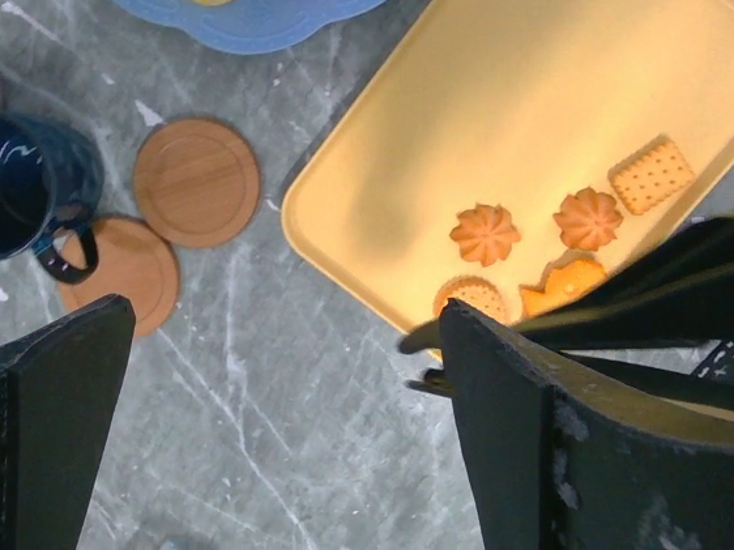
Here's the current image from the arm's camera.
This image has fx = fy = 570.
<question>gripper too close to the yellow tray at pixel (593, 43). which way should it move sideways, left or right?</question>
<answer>Left</answer>
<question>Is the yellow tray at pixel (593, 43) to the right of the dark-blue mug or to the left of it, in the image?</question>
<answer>Right</answer>
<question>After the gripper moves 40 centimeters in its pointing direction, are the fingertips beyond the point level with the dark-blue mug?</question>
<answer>Yes</answer>
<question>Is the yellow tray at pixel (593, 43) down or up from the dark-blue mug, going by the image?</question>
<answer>Up</answer>
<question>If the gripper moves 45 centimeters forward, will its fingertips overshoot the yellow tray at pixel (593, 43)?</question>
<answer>Yes</answer>
